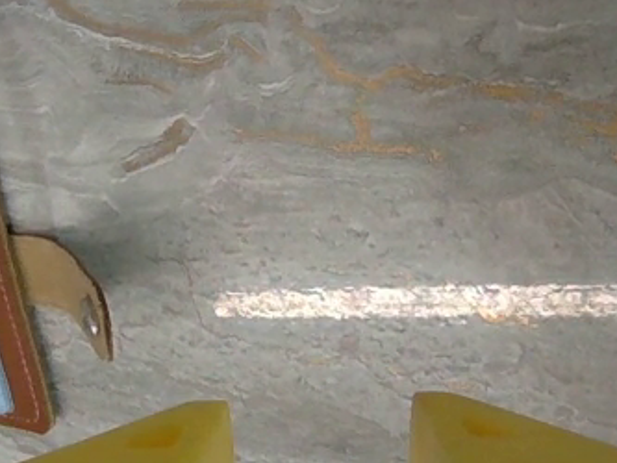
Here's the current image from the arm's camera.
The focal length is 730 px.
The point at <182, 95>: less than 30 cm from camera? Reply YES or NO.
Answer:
YES.
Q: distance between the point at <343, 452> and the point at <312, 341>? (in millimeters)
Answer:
33 mm.
